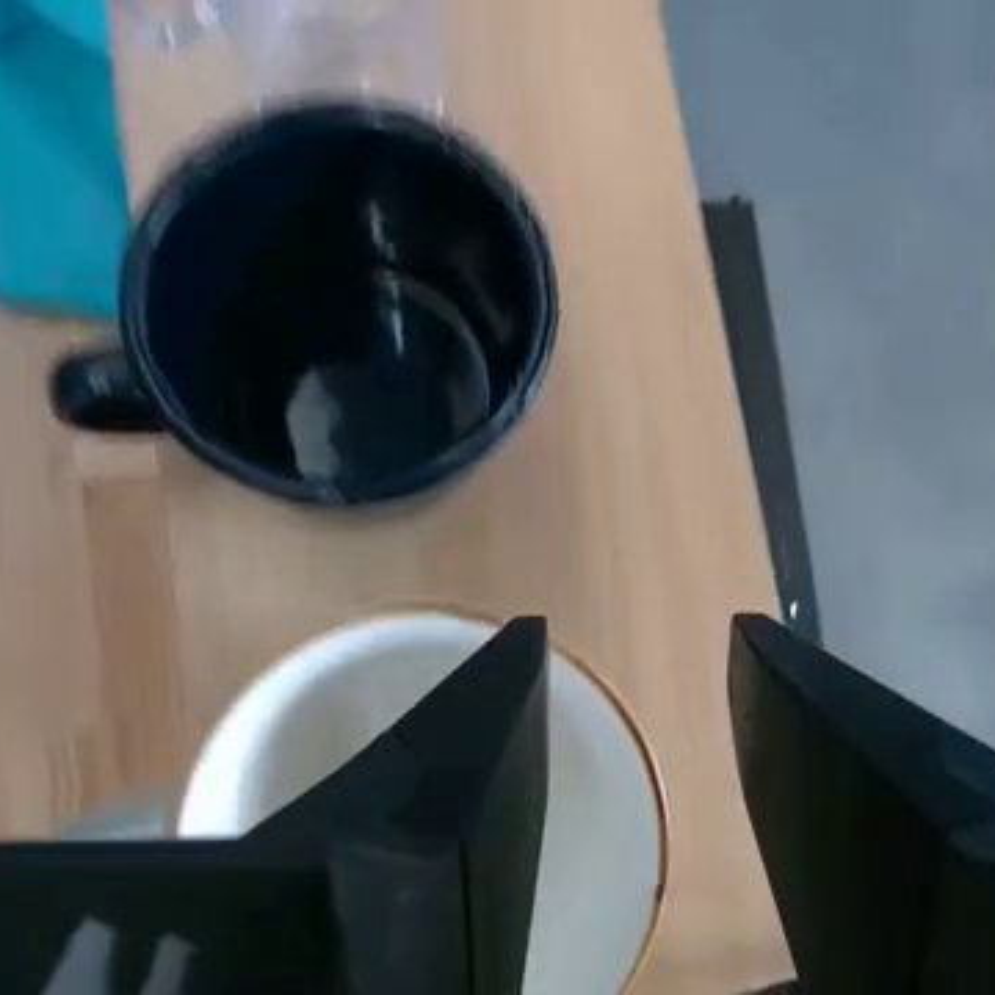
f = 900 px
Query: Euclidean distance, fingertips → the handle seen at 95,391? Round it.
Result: 18 cm
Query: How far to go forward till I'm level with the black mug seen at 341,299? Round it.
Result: 17 cm
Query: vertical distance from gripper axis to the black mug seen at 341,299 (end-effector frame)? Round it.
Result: up: 2 cm
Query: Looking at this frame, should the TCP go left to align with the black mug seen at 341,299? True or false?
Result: true
